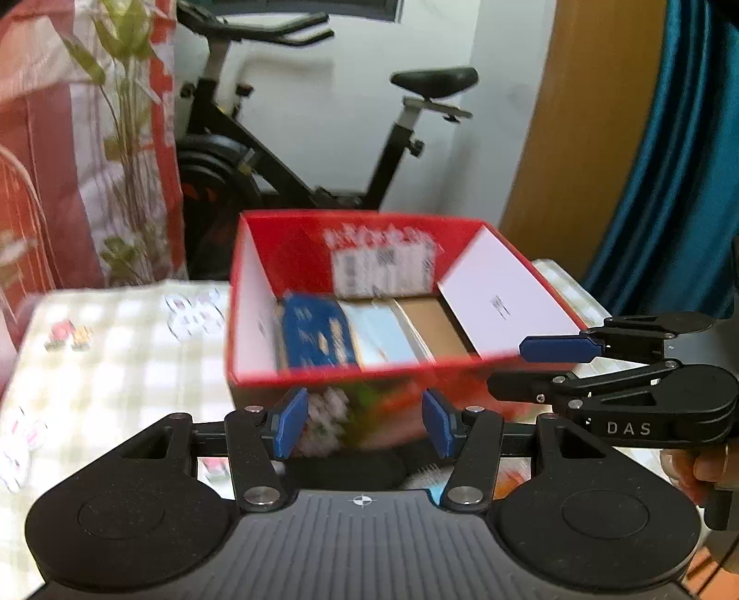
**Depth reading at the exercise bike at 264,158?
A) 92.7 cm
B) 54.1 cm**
A) 92.7 cm

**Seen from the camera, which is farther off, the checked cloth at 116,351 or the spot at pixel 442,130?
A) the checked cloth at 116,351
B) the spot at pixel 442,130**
B) the spot at pixel 442,130

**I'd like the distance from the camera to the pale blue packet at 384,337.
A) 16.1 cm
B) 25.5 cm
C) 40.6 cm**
C) 40.6 cm

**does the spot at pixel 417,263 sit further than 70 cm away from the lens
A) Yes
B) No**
B) No

